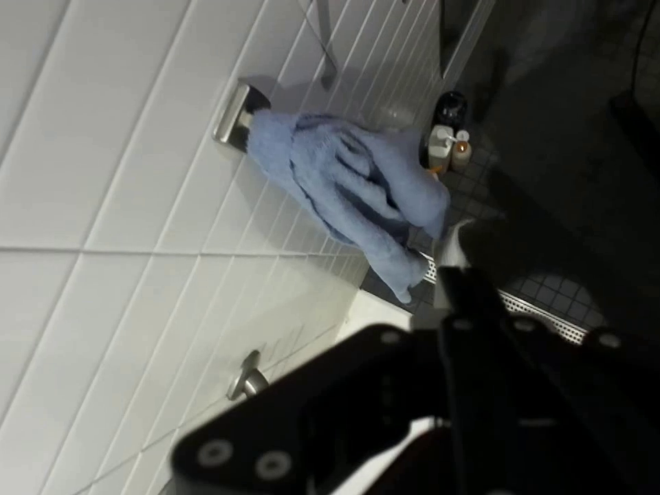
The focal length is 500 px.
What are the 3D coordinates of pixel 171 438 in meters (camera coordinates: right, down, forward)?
(-0.191, 0.232, 0.633)

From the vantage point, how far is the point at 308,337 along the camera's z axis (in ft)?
4.001

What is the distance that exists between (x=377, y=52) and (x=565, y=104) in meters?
1.067

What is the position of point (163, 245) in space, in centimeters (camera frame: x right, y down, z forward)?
(-12.8, -0.1, 40.5)

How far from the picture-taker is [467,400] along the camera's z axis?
0.292 feet

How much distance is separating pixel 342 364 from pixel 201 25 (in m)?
0.282

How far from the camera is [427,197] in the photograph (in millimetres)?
654

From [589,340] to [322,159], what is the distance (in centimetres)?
29.9

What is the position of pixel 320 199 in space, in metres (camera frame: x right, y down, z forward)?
(-0.008, -0.043, 0.445)

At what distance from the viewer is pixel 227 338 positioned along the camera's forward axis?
658mm

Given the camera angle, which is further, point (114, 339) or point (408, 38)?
point (408, 38)

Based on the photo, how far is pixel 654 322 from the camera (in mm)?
1464

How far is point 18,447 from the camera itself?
0.355 metres

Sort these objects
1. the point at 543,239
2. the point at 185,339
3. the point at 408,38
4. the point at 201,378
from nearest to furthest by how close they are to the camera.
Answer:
the point at 185,339
the point at 201,378
the point at 408,38
the point at 543,239

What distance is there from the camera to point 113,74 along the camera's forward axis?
277 mm

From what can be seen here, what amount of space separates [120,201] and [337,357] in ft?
0.863

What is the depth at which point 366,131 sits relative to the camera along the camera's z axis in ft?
1.440

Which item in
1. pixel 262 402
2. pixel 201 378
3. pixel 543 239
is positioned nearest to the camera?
pixel 262 402

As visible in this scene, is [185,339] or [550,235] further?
[550,235]

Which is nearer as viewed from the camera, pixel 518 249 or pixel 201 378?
pixel 201 378

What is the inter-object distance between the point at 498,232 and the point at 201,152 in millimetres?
1347

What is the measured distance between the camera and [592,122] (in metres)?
1.490

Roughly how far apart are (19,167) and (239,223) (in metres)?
0.277
